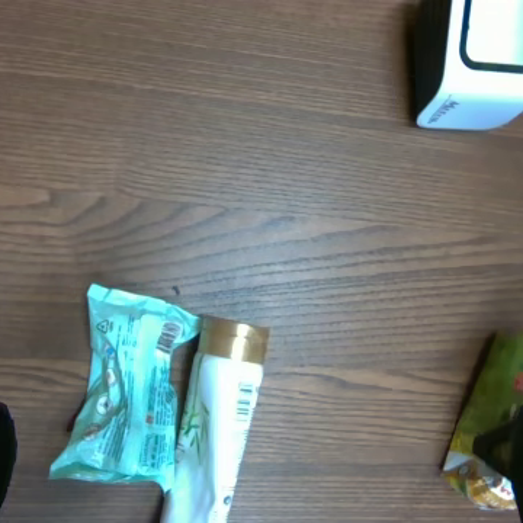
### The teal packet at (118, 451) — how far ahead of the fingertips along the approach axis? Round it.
The teal packet at (118, 451): 15cm.

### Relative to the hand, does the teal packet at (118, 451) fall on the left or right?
left

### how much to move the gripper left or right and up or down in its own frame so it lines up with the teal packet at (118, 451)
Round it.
Shift 9cm left and 17cm down.

